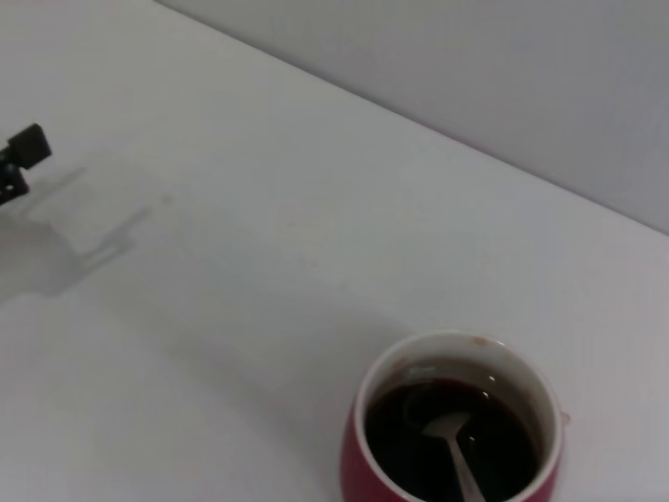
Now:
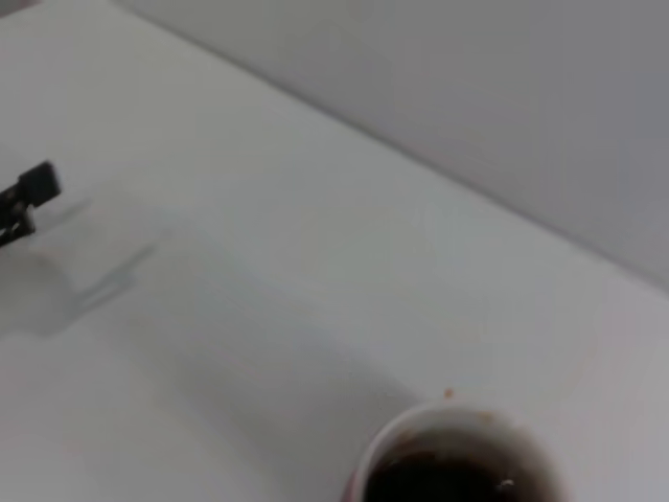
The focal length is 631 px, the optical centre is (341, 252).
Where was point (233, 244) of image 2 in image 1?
[226, 202]
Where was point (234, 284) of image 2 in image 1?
[230, 241]
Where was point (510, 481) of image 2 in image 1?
[500, 400]
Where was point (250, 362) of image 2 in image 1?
[249, 312]
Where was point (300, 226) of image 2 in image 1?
[291, 182]
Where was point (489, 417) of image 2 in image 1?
[478, 340]
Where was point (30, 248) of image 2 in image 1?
[28, 216]
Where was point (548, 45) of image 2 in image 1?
out of view
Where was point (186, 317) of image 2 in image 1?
[185, 273]
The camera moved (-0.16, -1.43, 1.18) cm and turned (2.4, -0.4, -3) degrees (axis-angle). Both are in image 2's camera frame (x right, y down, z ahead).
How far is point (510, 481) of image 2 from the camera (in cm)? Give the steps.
In image 1: (500, 400)
Lens distortion: small
Corrected for the turn = (500, 400) rotated by (-2.4, 0.4, 3) degrees = (498, 437)
Parallax in y = 437 - 481 = -44 px
Pixels from centre = 437 - 252 = 185 px
Depth = (focal length * move down - pixels from centre * move ahead) / parallax = (631 * (-1.43) - 185 * 1.18) / (-44) = (-902.33 - 218.3) / (-44) = -1120.63 / (-44) = 25.5 cm
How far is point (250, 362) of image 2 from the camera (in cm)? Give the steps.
In image 1: (249, 312)
Lens distortion: small
Corrected for the turn = (249, 312) rotated by (-2.4, 0.4, 3) degrees = (249, 334)
Parallax in y = 334 - 362 = -28 px
Pixels from centre = 334 - 252 = 82 px
Depth = (focal length * move down - pixels from centre * move ahead) / parallax = (631 * (-1.43) - 82 * 1.18) / (-28) = (-902.33 - 96.76) / (-28) = -999.09 / (-28) = 35.7 cm
